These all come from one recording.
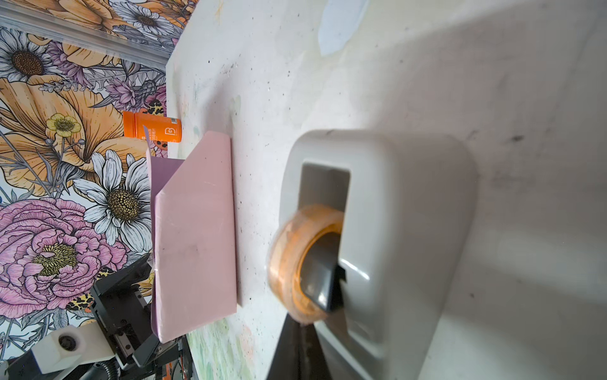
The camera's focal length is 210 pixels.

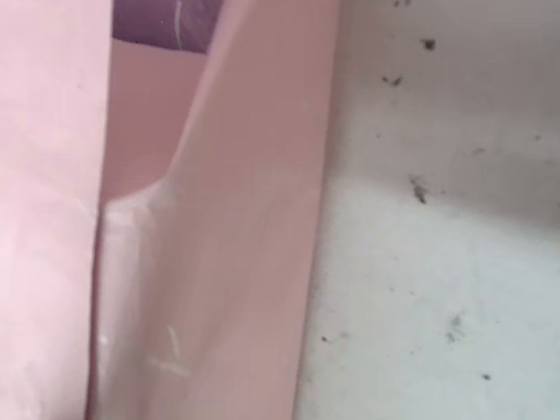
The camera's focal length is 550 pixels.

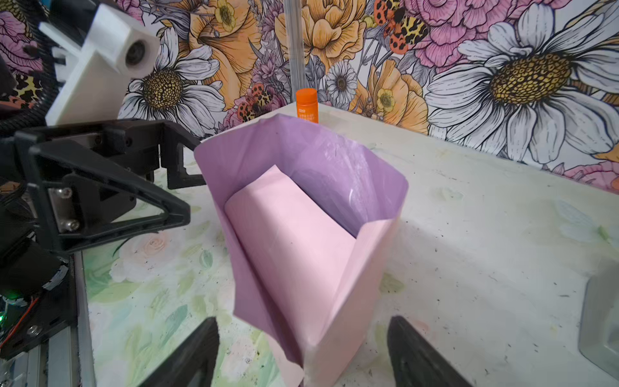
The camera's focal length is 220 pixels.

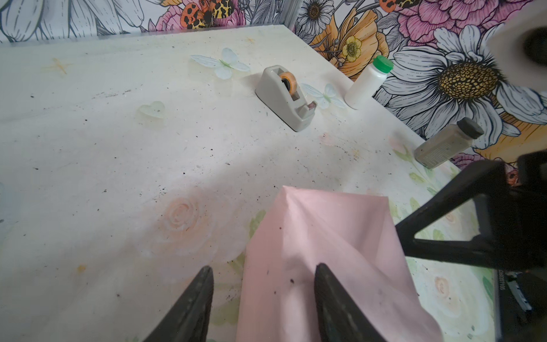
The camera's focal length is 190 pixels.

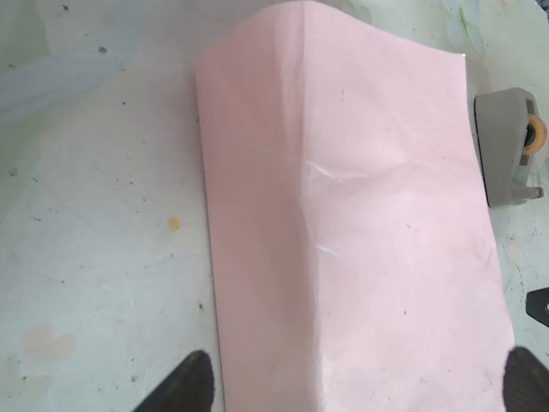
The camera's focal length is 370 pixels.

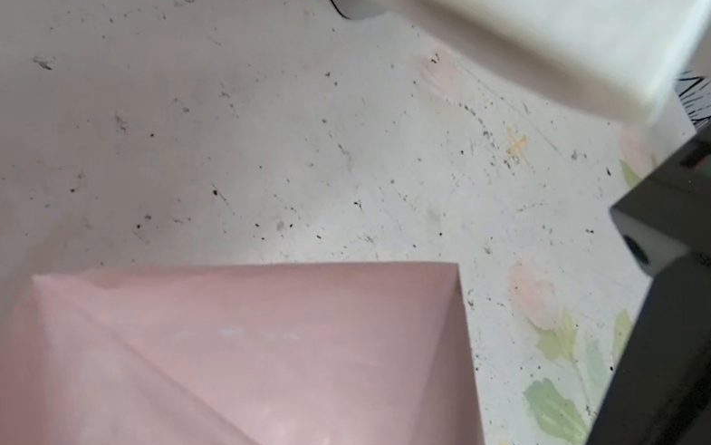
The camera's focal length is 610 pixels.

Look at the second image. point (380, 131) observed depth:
14.1 cm
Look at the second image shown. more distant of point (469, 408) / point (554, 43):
point (469, 408)
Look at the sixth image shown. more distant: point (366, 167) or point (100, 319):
point (366, 167)
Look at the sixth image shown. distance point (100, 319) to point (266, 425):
2.8 cm
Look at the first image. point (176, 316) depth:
21.8 cm
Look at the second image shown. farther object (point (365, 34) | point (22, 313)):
point (365, 34)
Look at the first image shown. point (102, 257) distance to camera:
71.4 cm
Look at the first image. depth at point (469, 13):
7.6 cm
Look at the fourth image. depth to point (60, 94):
23.6 cm
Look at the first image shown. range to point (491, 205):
7.3 cm
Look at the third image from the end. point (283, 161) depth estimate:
31.1 cm
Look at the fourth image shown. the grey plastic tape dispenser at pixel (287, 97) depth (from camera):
34.3 cm
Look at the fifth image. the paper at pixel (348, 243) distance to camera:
14.6 cm
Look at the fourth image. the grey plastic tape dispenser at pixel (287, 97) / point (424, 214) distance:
26.8 cm
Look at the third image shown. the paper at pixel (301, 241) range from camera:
15.8 cm
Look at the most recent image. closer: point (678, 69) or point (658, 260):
point (678, 69)
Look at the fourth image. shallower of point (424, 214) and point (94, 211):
point (424, 214)
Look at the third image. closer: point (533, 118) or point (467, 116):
point (533, 118)
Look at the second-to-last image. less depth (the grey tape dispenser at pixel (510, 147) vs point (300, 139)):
point (300, 139)
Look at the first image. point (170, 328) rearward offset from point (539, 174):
15.0 cm
